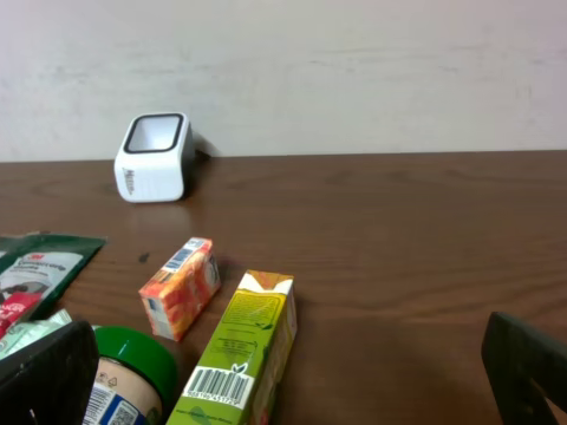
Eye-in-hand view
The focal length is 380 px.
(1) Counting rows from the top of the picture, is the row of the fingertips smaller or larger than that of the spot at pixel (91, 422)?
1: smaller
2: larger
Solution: 1
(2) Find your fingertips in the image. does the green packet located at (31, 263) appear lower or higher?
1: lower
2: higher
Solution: 2
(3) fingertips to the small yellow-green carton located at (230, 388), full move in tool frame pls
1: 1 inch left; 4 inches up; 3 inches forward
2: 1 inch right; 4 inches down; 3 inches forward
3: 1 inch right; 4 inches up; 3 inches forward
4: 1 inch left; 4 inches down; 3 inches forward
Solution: 4
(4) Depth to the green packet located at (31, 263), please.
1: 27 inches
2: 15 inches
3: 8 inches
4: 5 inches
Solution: 2
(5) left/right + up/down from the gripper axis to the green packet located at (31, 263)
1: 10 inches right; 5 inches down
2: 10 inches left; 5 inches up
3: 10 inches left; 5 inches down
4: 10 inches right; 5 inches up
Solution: 3
